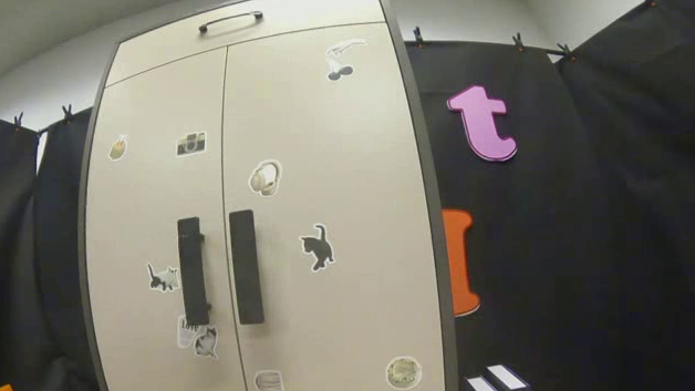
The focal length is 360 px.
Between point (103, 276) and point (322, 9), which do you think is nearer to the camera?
point (103, 276)

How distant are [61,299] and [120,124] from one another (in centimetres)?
85.6

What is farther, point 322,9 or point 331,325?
point 322,9

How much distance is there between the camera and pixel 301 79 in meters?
0.471

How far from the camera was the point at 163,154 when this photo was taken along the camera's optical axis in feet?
1.465

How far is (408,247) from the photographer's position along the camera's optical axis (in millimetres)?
402

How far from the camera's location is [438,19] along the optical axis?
125.7cm

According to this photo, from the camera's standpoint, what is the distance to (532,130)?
998mm

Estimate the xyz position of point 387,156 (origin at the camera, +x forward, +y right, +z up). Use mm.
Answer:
(434, 49, 55)

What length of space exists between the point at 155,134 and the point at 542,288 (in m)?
1.022

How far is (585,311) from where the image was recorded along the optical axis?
2.770ft

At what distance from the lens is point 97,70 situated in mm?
1076

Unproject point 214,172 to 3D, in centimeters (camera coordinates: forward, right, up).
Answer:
(43.4, -17.0, 4.0)

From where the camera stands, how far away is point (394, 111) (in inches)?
17.82

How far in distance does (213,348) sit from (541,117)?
3.732 ft

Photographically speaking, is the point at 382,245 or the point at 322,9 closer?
the point at 382,245

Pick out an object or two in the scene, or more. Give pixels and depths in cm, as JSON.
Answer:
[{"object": "tall pale cabinet", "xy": [321, 201], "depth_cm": 41.9}]

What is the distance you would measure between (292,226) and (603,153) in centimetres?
104.4
